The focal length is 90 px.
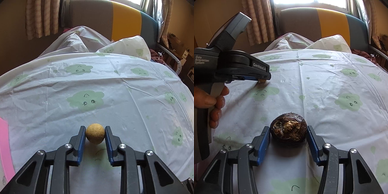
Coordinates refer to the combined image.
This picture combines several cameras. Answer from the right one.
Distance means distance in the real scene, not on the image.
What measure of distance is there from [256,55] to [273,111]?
319 millimetres

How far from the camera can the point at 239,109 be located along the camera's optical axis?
0.159 meters

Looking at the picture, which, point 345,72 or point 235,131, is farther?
point 345,72

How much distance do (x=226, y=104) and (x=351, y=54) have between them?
1.649 ft

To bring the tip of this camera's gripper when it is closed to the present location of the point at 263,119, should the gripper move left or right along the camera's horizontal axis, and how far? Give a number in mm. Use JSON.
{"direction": "left", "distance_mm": 40}

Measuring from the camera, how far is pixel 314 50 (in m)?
0.347

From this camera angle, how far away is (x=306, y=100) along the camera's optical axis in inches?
6.27

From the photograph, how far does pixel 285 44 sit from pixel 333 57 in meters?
0.347

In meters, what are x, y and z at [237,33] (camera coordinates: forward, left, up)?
(0.078, 0.064, 0.081)

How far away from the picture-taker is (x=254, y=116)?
145 millimetres

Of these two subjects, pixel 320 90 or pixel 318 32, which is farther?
pixel 318 32

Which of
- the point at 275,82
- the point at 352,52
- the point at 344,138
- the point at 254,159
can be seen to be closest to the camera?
the point at 254,159

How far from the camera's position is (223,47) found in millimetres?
65

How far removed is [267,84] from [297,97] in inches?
3.19

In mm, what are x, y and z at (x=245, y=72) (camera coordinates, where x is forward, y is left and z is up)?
(96, 53, 30)

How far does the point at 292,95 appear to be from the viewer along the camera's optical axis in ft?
0.566

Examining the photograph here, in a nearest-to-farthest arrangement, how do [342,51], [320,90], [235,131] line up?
[235,131]
[320,90]
[342,51]

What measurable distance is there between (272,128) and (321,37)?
1010 mm

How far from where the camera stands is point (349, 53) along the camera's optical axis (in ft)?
1.082

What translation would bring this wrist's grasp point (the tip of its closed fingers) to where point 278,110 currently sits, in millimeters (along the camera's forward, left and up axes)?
(23, 16, 24)

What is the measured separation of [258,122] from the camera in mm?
135

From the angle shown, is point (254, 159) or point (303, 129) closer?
point (254, 159)

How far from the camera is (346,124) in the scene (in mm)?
117

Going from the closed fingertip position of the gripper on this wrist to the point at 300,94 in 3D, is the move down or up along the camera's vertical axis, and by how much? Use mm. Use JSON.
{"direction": "up", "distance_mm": 51}

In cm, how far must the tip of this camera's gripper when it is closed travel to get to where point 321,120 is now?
5.1

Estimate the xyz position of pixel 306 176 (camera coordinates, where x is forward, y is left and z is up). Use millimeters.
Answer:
(74, -19, -89)

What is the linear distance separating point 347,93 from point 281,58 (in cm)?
23.9
